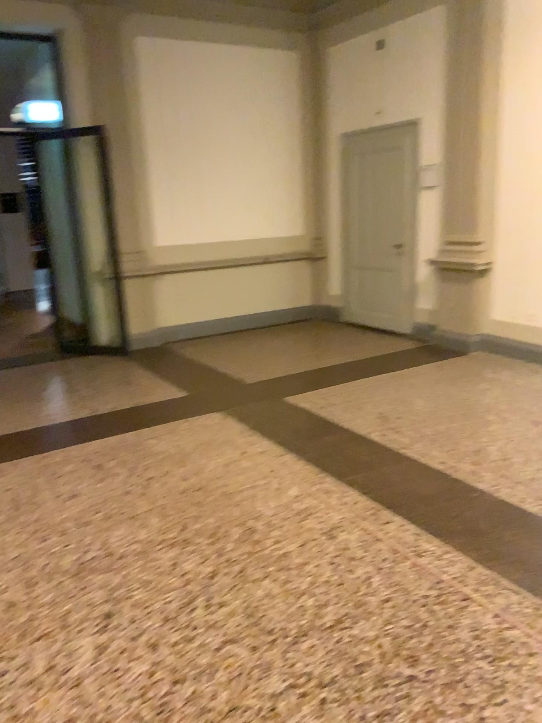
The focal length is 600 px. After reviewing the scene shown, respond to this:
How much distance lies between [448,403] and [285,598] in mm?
2489

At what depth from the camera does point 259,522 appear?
2.87 m

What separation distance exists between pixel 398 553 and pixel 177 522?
1.04m

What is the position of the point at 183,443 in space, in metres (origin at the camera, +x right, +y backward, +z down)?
(-0.55, -3.85, 0.58)

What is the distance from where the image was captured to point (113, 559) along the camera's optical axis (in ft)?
8.58

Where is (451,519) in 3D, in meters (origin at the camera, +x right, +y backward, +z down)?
(0.85, -2.81, 0.78)

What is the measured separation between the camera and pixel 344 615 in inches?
86.7

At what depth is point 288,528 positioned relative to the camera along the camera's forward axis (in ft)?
9.21

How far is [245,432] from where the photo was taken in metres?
3.99

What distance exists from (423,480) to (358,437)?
0.68 meters

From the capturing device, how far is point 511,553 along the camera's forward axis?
2533 mm

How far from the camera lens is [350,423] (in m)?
4.07

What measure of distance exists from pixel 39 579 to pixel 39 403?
2.41 metres

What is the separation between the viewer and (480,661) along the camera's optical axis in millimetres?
1964

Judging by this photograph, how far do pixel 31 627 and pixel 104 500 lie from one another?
974 millimetres

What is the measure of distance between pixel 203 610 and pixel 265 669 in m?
0.39

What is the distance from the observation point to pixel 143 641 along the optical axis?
6.96 feet

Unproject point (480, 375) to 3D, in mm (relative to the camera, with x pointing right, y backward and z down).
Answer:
(1733, -4961, 182)
